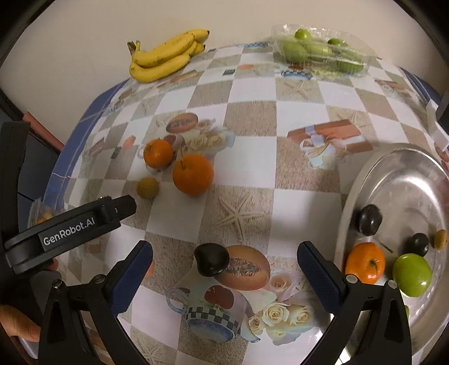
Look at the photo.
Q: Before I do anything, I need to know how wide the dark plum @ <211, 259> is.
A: About 28mm.
